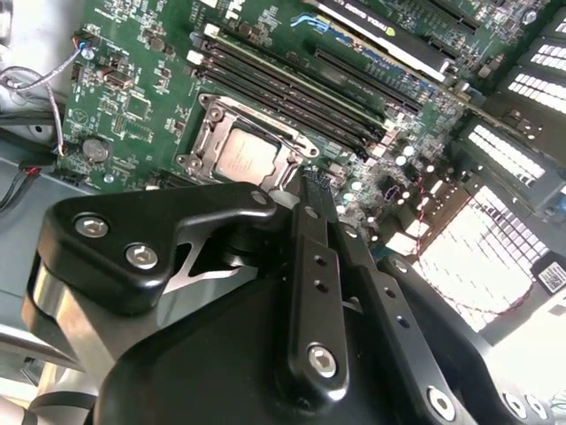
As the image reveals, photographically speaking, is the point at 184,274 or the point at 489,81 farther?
the point at 489,81

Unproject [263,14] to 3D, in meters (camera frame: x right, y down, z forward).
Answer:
(-0.012, -0.133, 0.236)

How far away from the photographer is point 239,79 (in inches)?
10.02

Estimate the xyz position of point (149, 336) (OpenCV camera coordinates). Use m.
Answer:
(-0.025, 0.023, 0.065)

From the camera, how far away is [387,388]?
7.1cm

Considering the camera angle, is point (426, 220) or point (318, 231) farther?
point (426, 220)

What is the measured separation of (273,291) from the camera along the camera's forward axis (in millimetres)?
86

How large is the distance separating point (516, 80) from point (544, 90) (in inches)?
1.22

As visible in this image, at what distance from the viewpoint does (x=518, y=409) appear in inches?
2.96

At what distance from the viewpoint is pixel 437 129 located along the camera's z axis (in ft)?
0.901

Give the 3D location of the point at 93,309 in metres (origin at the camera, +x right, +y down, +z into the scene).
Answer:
(-0.038, 0.020, 0.069)

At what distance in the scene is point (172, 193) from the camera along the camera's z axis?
0.096 m

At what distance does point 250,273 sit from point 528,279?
16.2 cm

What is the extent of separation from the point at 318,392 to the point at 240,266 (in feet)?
0.183

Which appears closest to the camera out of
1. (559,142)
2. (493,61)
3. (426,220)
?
(559,142)

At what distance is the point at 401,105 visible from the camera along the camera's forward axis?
25.6 centimetres

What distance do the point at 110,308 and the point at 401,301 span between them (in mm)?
69

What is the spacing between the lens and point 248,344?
0.069m

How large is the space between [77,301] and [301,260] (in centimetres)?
5.0

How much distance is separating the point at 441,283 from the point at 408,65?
157 mm

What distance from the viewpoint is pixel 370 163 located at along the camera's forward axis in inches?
10.64

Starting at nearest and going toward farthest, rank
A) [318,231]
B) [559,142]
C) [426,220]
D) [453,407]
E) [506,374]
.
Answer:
[453,407], [506,374], [318,231], [559,142], [426,220]

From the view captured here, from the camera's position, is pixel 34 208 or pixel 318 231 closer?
pixel 318 231
